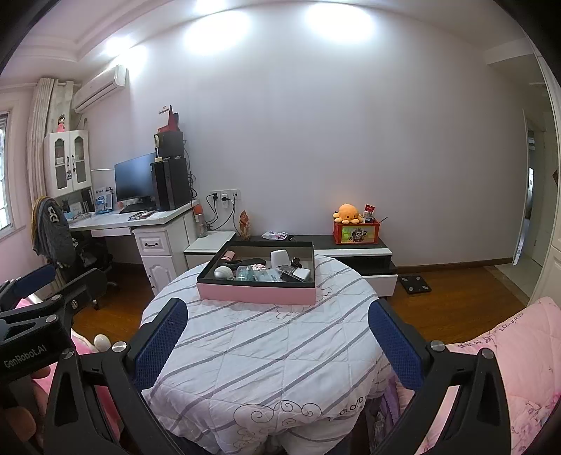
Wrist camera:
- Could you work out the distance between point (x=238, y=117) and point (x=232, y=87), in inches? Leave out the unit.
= 10.8
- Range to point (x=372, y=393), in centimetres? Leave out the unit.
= 30.9
